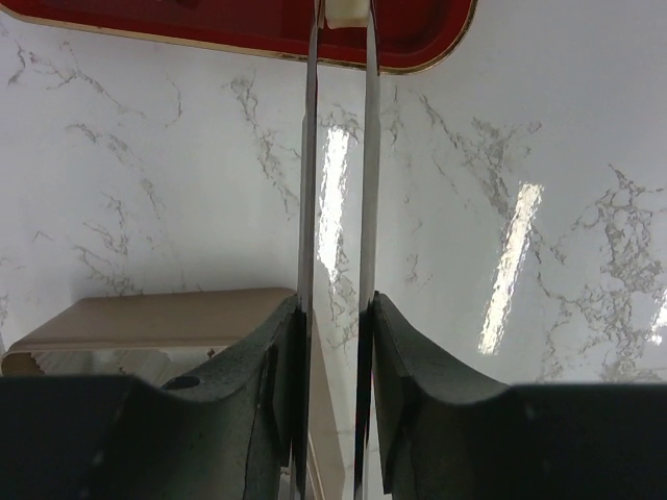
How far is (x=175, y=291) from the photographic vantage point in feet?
0.894

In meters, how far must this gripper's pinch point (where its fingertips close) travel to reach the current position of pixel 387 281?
0.101

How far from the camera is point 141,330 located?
230 mm

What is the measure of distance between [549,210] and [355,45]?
0.428ft

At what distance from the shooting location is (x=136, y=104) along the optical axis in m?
0.228

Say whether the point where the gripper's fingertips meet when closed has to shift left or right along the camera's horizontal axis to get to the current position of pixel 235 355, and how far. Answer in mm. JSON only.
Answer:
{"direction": "left", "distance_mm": 21}

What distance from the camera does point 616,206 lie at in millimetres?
208

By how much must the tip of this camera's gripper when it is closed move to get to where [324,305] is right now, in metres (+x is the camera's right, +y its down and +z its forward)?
(-0.008, 0.016, 0.109)

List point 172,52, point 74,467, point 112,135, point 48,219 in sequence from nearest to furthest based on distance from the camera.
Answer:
1. point 74,467
2. point 172,52
3. point 112,135
4. point 48,219

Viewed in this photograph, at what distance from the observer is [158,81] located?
22.1 cm

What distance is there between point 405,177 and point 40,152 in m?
0.223

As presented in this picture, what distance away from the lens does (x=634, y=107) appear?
19.1 cm

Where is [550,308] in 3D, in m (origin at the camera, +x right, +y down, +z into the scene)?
(0.122, 0.033, 0.236)

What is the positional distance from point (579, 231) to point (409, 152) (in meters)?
0.101

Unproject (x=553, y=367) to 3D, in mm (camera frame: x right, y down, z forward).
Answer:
(132, 71, 250)

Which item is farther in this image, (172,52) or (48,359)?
(48,359)

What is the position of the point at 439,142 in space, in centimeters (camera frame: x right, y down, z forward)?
(5.1, -5.6, 21.0)

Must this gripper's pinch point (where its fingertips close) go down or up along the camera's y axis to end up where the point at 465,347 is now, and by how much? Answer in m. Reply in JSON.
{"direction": "down", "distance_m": 0.041}

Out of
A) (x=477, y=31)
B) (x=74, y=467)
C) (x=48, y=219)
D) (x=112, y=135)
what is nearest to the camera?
(x=74, y=467)

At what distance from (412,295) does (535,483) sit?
216 millimetres

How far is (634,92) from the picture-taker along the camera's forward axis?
0.618 feet

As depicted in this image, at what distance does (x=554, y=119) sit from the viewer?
0.649 ft

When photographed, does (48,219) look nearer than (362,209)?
No

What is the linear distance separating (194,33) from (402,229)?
0.145 m

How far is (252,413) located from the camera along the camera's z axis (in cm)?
6.3

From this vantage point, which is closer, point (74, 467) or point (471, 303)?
point (74, 467)

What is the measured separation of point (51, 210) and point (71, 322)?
0.074 meters
